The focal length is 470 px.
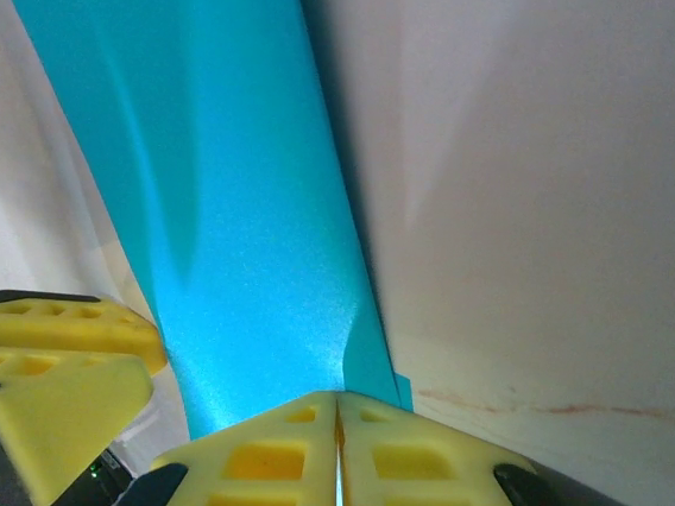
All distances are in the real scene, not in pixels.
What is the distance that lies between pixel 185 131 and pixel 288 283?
0.034 meters

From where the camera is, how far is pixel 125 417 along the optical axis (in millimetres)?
135

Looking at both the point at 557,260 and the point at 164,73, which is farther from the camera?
the point at 164,73

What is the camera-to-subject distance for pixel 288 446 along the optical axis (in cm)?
7.2

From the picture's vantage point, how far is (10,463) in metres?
0.115

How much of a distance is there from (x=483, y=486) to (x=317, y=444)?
0.078 ft

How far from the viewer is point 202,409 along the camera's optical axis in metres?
0.159

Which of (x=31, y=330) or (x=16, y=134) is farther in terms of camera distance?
(x=16, y=134)

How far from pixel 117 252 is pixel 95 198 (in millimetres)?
19

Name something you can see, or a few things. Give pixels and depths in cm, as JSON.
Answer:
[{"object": "paper", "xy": [220, 223], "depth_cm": 9.2}]

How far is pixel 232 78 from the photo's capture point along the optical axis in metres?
0.069

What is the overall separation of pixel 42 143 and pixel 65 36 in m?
0.072

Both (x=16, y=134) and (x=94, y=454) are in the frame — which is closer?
(x=94, y=454)

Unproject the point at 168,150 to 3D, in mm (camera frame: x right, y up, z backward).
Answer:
(-34, 21, -94)

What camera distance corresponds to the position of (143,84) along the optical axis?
0.090m

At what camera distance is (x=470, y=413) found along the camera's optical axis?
0.069 metres

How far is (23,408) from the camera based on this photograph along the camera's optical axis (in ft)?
0.377

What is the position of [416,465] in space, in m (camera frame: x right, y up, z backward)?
(0.012, -0.033, -0.073)
